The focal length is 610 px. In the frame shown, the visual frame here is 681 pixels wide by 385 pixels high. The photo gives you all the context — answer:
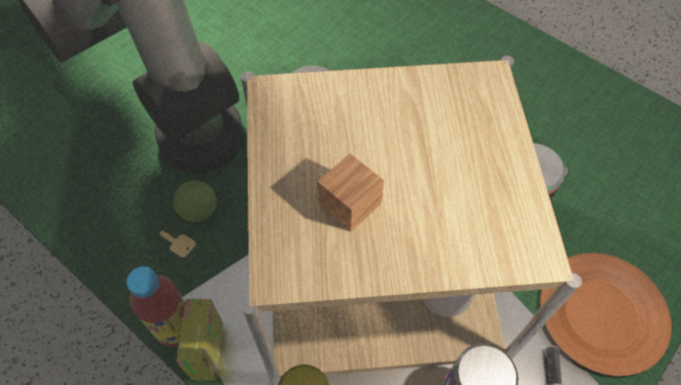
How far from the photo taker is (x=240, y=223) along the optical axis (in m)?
0.851

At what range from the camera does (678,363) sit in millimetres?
1394

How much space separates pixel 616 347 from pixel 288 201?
18.61 inches

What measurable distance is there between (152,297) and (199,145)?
28.7cm

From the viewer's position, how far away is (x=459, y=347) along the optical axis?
747 mm

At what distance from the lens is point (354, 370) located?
740 mm

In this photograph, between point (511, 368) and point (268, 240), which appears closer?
point (268, 240)

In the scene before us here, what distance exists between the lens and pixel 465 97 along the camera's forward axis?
0.638 m

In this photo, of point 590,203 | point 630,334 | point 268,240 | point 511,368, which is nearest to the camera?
point 268,240

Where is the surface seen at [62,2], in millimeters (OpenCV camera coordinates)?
(-336, -231, 737)

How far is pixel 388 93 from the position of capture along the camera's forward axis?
640 mm

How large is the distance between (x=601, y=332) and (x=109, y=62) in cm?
84.1

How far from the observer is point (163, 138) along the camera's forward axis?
0.881 metres

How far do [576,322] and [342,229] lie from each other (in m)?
0.392

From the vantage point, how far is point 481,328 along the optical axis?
29.90 inches

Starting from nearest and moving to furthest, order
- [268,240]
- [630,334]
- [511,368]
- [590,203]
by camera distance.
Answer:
[268,240] → [511,368] → [630,334] → [590,203]

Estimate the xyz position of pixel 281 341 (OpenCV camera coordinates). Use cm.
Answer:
(-7.3, 18.3, 75.0)

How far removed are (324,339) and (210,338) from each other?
13.9 centimetres

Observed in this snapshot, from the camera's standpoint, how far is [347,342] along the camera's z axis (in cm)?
75.0

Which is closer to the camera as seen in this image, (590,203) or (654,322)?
(654,322)

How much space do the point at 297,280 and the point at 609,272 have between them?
478mm

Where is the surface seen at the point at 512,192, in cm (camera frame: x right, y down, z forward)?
(16.4, 0.0, 58.0)

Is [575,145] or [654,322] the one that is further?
[575,145]
